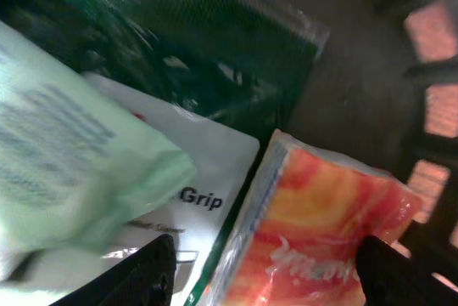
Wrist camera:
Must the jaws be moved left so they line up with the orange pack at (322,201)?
nope
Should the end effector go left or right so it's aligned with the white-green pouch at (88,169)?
left
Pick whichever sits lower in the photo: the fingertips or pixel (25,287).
pixel (25,287)
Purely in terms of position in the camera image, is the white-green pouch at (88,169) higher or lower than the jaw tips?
higher
